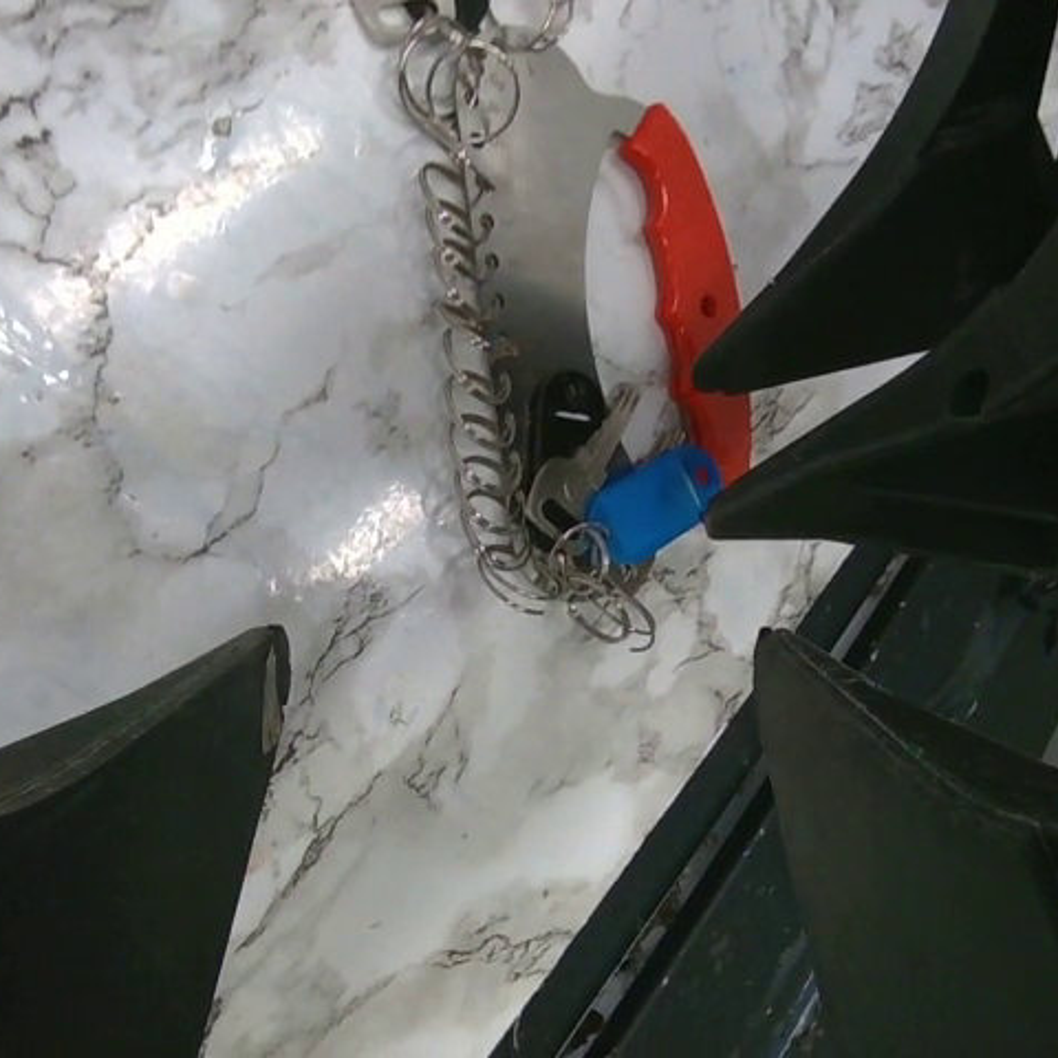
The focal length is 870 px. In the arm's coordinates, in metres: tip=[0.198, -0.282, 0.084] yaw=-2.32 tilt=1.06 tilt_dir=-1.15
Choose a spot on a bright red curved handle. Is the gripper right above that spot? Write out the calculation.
Bright red curved handle: at (697, 298)
Going straight down, the gripper lands at: (366, 632)
Error right in the image ≈ 0.098 m
Error up in the image ≈ 0.097 m
Image right, in the arm's axes = (cos(yaw), sin(yaw)) = (cos(-2.32), sin(-2.32)) = (-0.681, -0.732)
Image up, in the arm's axes = (-sin(yaw), cos(yaw)) = (0.732, -0.681)
Move = error right × image right + error up × image up = 0.098 × (-0.681, -0.732) + 0.097 × (0.732, -0.681) = (0.004, -0.138) m
New position = tip + move = (0.198, -0.282) + (0.004, -0.138) = (0.202, -0.420) m
Length of the move = √(0.004² + (-0.138)²) = 0.138 m
Lined up (within 0.02 m)? 0.138 ≥ 0.02, so no
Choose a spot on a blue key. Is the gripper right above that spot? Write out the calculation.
Blue key: at (653, 505)
Going straight down, the gripper lands at: (366, 632)
Error right in the image ≈ 0.077 m
Error up in the image ≈ 0.033 m
Image right, in the arm's axes = (cos(yaw), sin(yaw)) = (cos(-2.32), sin(-2.32)) = (-0.681, -0.732)
Image up, in the arm's axes = (-sin(yaw), cos(yaw)) = (0.732, -0.681)
Move = error right × image right + error up × image up = 0.077 × (-0.681, -0.732) + 0.033 × (0.732, -0.681) = (-0.028, -0.079) m
New position = tip + move = (0.198, -0.282) + (-0.028, -0.079) = (0.170, -0.361) m
Length of the move = √((-0.028)² + (-0.079)²) = 0.084 m
Lined up (within 0.02 m)? 0.084 ≥ 0.02, so no
